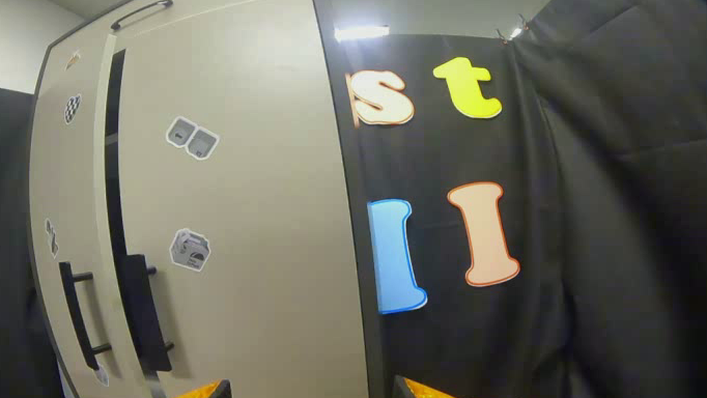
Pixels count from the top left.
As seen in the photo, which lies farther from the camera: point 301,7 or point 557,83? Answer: point 557,83
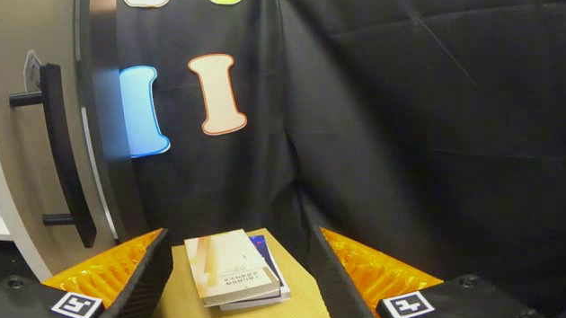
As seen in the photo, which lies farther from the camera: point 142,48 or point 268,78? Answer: point 268,78
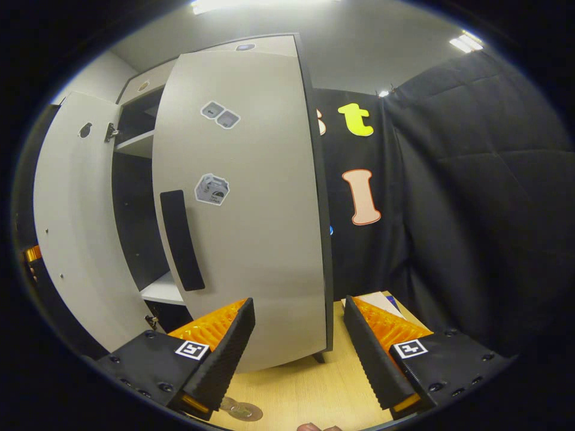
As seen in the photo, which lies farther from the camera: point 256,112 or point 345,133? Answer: point 345,133
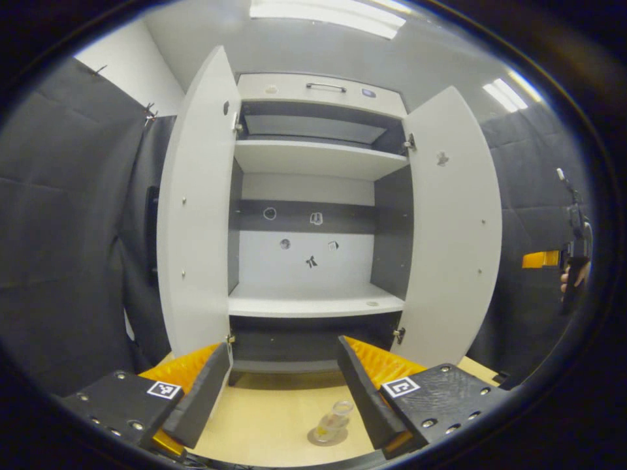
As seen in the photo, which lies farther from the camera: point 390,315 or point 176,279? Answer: point 390,315
